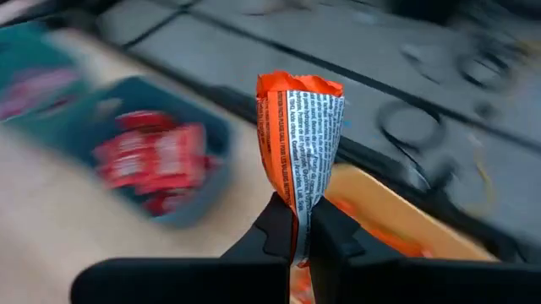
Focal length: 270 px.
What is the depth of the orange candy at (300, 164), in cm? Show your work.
Actual size ~ 6.3 cm
Opposite edges: (300, 76), (300, 265)
Size in the image = 265 - 76 = 189 px
Depth = focal length * actual size / size in the image = 270 * 6.3 / 189 = 9.0 cm
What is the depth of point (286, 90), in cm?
9.0
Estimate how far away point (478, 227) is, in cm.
31.7
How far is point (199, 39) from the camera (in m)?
1.97
